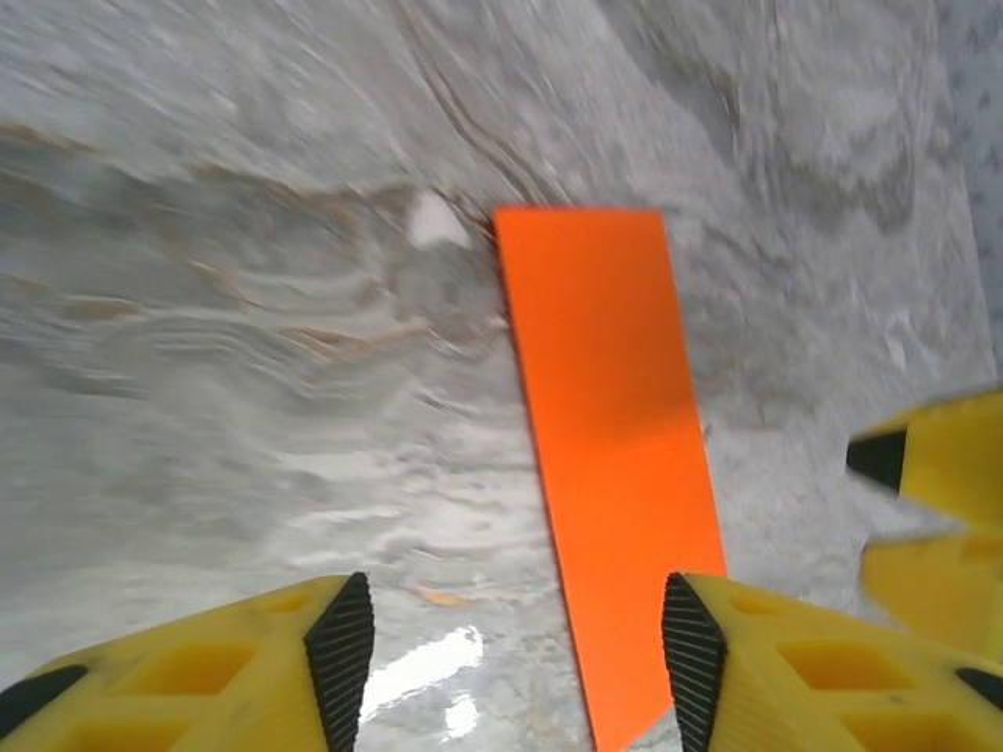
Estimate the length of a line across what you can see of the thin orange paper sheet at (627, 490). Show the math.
Actual size ~ 19.0 cm
Edges: (576, 211), (668, 707)
Apparent size = sqrt((668 - 576)**2 + (707 - 211)**2) = 504 px
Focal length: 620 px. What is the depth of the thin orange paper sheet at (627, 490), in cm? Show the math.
Distance = focal length * actual size / apparent size = 620 * 19.0 / 504 = 23.4 cm
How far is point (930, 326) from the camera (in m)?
0.460
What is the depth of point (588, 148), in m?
0.238
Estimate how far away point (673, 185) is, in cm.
27.1
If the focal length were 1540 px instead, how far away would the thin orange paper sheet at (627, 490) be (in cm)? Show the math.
Distance = focal length * actual size / apparent size = 1540 * 19.0 / 504 = 58.1 cm
